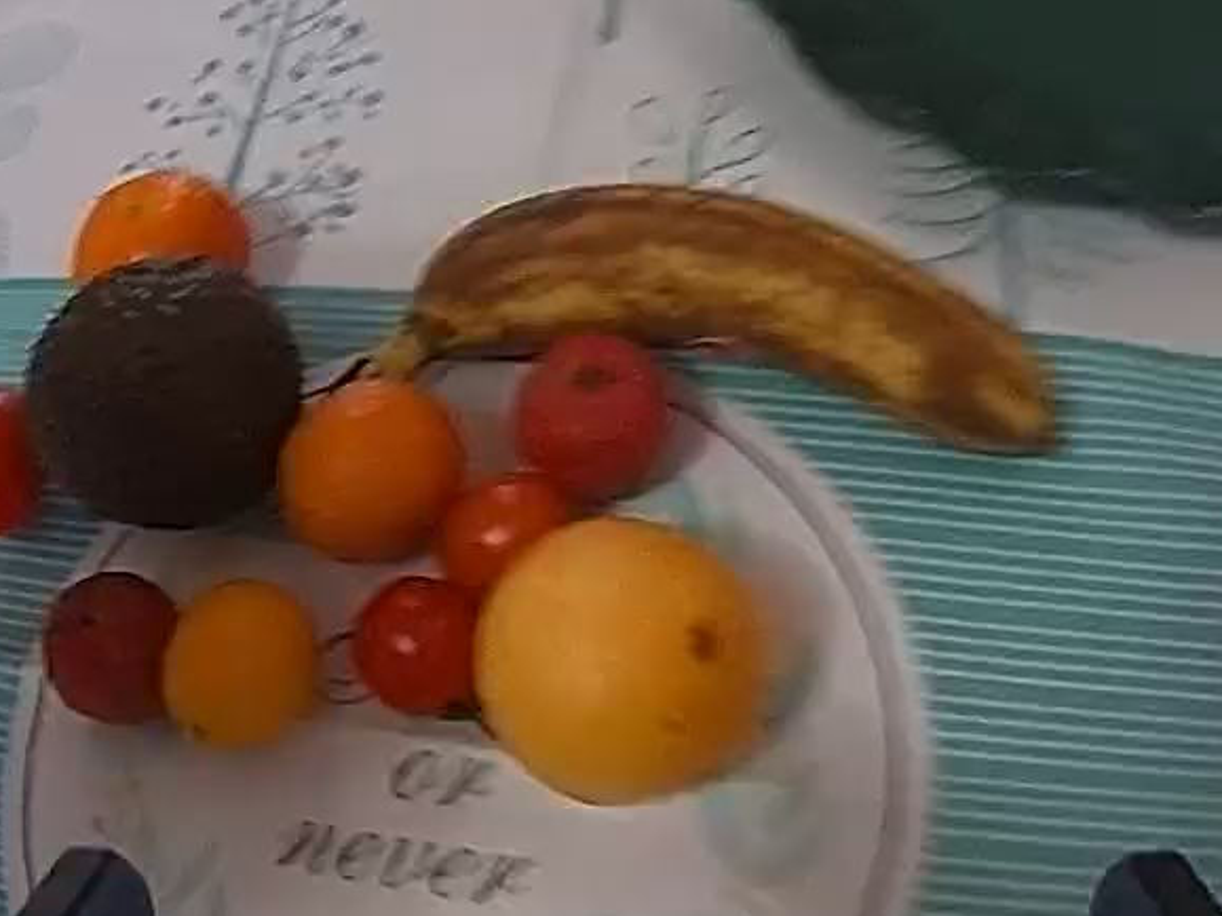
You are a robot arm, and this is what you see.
1. From the camera's viewpoint, on which side of the large yellow orange seen at (621,657) is the dark avocado not located: left or right?
right
2. If you packed items into a bag while scanning the picture left to right, would the dark avocado go in after the large yellow orange seen at (621,657)?
no
3. If the picture were flipped upside down, would the large yellow orange seen at (621,657) be below the dark avocado?
no
4. If you scatter-plot the objects' pixel coordinates on matplotlib's default y-up axes without inverting them, which of the dark avocado or the large yellow orange seen at (621,657) is plotted lower?
the dark avocado
